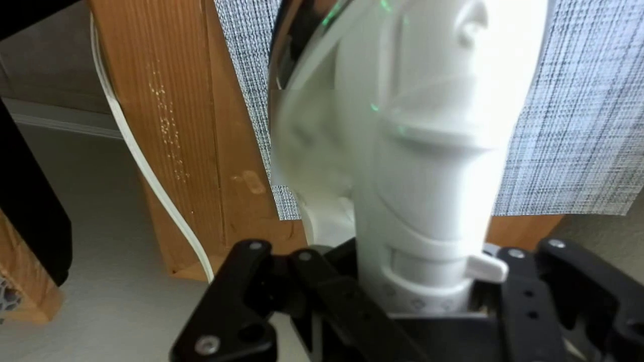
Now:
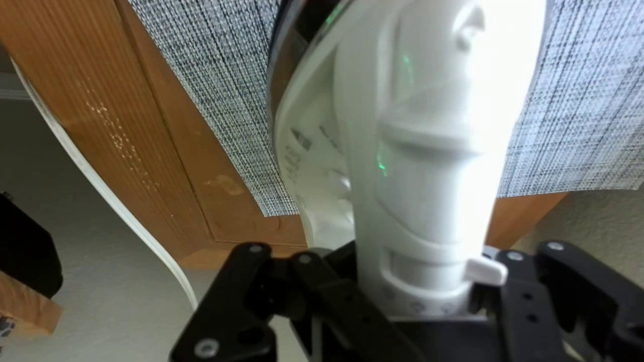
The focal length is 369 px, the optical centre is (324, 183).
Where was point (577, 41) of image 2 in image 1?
[565, 61]
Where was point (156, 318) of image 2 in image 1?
[143, 342]
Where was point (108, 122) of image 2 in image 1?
[162, 105]
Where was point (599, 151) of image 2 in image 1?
[589, 171]
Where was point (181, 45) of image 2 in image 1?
[244, 37]
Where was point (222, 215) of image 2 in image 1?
[239, 216]
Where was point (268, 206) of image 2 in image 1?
[285, 209]
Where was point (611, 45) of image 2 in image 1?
[593, 67]
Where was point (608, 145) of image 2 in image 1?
[596, 165]
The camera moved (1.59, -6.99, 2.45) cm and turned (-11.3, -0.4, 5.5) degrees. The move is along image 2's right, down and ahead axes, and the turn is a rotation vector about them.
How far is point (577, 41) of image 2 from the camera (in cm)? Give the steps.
In image 1: (565, 61)
Lens distortion: small
Without the rotation = (565, 61) rotated by (11.3, 0.4, -5.5) degrees = (575, -54)
Disparity in y = -54 - 41 = -95 px
Pixels from centre = -54 - 183 = -237 px
Depth = (focal length * move down - pixels from centre * move ahead) / disparity = (369 * (-6.99) - (-237) * 2.45) / (-95) = (-2579.31 - (-580.65)) / (-95) = -1998.66 / (-95) = 21.0 cm
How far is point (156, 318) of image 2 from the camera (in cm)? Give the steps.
In image 1: (143, 342)
Lens distortion: small
Without the rotation = (143, 342) rotated by (11.3, 0.4, -5.5) degrees = (169, 276)
Disparity in y = 276 - 318 = -42 px
Pixels from centre = 276 - 183 = 93 px
Depth = (focal length * move down - pixels from centre * move ahead) / disparity = (369 * (-6.99) - 93 * 2.45) / (-42) = (-2579.31 - 227.85) / (-42) = -2807.16 / (-42) = 66.8 cm
